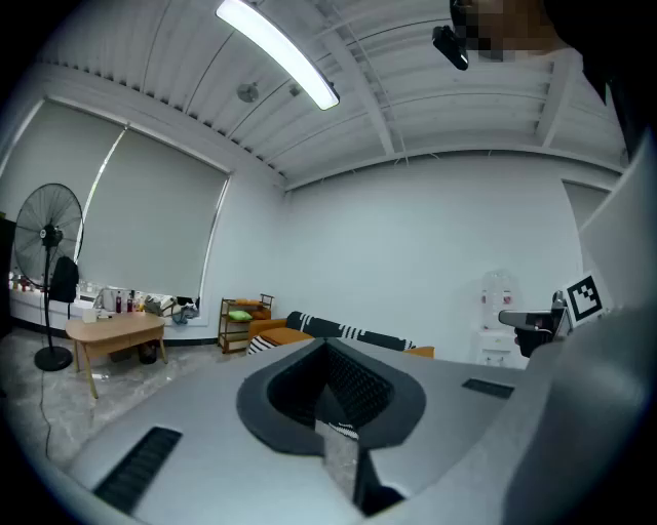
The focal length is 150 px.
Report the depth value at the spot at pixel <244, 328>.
6 feet
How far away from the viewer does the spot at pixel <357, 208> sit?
6 feet
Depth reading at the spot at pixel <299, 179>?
8 feet
